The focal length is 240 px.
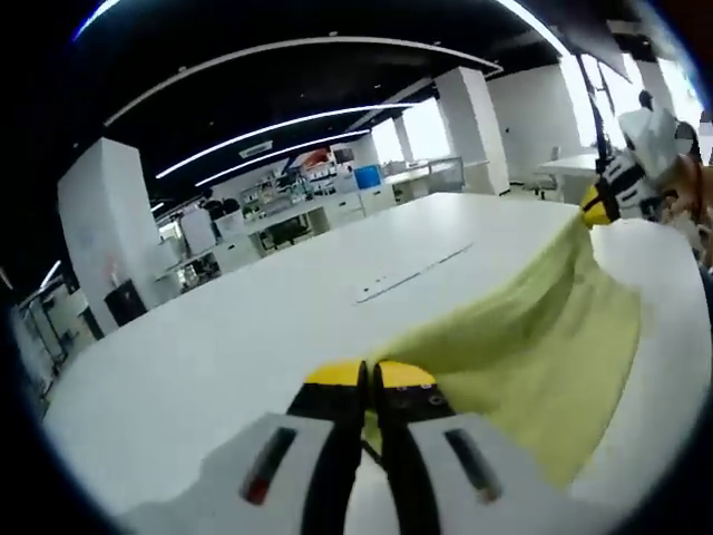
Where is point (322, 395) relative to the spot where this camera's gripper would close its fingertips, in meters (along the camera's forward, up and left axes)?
(-0.046, 0.001, 0.014)

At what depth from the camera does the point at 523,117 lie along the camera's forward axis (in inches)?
132.95

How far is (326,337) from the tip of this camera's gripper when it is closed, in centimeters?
23.3

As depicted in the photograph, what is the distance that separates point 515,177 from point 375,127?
398.7cm

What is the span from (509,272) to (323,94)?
475.1cm

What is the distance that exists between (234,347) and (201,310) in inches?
12.69

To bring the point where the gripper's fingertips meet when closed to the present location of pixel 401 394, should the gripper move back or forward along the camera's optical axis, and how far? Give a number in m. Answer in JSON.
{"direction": "back", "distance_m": 0.045}

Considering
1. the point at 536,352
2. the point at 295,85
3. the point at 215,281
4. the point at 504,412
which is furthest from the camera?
the point at 295,85

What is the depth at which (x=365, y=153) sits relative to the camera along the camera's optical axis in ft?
19.839

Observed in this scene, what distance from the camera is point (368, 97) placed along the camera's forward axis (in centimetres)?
439.5

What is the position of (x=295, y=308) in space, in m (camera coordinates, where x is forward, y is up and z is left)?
(0.450, -0.088, 0.143)

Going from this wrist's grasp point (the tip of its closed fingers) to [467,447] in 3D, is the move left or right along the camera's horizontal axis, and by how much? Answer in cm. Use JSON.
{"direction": "right", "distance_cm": 3.2}

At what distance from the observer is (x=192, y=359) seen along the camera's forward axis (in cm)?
34.6

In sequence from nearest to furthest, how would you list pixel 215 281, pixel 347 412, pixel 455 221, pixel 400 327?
pixel 347 412 → pixel 400 327 → pixel 455 221 → pixel 215 281

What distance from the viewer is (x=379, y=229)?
32.07 inches

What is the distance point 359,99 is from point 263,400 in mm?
5709

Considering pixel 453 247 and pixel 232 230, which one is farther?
pixel 232 230

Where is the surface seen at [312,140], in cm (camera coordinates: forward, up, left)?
(580.2, 342.4, 152.5)

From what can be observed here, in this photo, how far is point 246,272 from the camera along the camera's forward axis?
30.67 inches

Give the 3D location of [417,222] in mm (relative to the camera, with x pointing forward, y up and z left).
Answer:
(771, 140, -167)

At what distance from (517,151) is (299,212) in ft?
15.166

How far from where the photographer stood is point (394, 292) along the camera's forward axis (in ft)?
1.346

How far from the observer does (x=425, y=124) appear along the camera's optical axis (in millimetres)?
5011

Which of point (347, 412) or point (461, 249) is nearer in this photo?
point (347, 412)

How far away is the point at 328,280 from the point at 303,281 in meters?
0.076

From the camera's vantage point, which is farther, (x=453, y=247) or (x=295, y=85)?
(x=295, y=85)

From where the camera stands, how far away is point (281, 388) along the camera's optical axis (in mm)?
258
